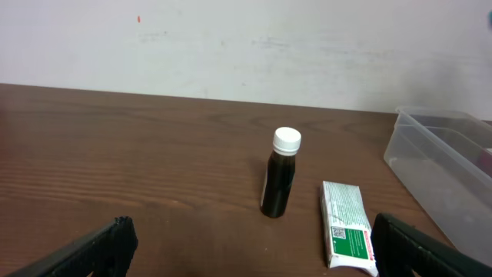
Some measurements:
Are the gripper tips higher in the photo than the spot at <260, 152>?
no
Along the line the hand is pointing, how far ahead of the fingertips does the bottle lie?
167 millimetres
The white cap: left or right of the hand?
right
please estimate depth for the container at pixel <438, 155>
328 millimetres
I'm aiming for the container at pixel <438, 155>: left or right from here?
right
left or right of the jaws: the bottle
right
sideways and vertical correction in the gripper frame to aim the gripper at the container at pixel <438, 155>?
right by 253 millimetres, down by 91 millimetres
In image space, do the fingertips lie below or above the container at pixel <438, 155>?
below
